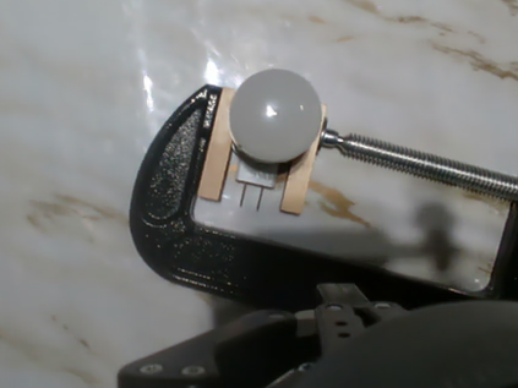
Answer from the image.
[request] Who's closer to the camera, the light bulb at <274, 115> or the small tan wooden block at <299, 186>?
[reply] light bulb
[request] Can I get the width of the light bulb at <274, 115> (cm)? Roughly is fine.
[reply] 5
